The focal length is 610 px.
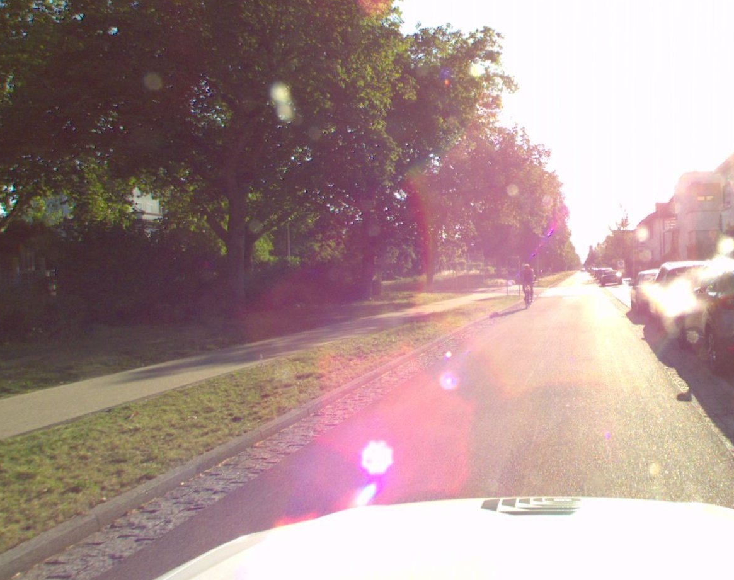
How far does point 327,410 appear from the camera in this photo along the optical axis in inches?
290

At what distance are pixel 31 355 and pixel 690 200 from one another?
50.2 m

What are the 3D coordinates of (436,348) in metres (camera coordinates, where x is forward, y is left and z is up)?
(12.16, -1.44, -1.14)

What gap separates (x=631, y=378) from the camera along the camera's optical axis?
300 inches

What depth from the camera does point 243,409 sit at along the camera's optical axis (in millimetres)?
7447

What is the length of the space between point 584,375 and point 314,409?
3.53 meters

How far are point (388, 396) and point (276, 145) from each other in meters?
16.5

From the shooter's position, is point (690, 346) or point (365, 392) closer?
point (365, 392)

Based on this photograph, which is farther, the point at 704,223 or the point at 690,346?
the point at 704,223

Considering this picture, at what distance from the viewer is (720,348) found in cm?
744

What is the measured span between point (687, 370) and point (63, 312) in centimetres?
1210

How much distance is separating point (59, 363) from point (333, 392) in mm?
4567

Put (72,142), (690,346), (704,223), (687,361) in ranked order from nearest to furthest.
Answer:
1. (687,361)
2. (690,346)
3. (72,142)
4. (704,223)

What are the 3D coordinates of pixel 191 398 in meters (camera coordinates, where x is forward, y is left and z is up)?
(7.93, 1.90, -1.24)

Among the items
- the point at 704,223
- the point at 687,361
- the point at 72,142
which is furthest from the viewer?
the point at 704,223

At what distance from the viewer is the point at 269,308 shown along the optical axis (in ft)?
70.2

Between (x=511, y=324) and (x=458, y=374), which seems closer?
(x=458, y=374)

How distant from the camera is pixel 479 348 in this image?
11.4 metres

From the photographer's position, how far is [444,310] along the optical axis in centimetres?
2074

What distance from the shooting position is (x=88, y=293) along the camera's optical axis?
1588 cm

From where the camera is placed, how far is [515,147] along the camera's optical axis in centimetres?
3355

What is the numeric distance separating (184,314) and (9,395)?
8.78 m

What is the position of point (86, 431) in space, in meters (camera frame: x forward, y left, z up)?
(6.54, 2.45, -1.27)
